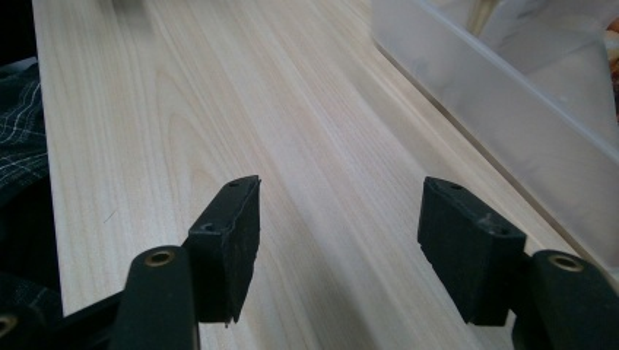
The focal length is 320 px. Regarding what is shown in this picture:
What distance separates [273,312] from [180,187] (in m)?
0.078

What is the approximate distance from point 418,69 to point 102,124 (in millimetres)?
189

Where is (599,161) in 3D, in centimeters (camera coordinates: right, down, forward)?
(10.3, -0.5, 11.1)

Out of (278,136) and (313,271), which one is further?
(278,136)

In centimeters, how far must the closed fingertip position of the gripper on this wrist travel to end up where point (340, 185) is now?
4.7

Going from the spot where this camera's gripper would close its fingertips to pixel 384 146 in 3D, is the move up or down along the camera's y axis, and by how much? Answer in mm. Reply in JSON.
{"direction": "up", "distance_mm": 24}

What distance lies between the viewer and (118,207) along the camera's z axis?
0.157m

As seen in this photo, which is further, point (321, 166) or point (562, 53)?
point (562, 53)

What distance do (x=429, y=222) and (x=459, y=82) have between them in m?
0.104

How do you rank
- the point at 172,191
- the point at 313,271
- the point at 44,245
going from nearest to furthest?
the point at 313,271 < the point at 172,191 < the point at 44,245

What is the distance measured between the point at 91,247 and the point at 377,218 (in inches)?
5.33

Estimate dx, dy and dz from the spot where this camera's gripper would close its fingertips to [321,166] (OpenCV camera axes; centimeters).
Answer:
(-0.2, -1.3, 5.2)

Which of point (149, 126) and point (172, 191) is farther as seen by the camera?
point (149, 126)

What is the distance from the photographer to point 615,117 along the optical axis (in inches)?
6.73

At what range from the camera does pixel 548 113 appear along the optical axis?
0.403 ft

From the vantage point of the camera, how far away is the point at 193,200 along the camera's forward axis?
0.517 feet

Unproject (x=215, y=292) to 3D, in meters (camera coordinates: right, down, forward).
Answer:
(-0.021, 0.026, 0.070)

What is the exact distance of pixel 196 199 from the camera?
0.519 feet

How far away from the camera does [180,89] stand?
0.194 m

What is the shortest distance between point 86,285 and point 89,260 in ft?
0.037

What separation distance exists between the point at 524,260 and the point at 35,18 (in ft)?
1.083

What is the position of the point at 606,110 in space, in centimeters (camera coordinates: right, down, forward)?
(16.4, -3.6, 17.3)

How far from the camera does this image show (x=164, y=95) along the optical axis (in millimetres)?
192

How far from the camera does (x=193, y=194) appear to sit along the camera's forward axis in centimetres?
15.9

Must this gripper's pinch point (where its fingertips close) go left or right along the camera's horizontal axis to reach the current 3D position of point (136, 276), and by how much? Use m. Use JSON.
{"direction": "left", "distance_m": 0.042}

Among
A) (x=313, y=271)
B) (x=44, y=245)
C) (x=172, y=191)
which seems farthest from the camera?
(x=44, y=245)

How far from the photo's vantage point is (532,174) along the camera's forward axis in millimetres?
146
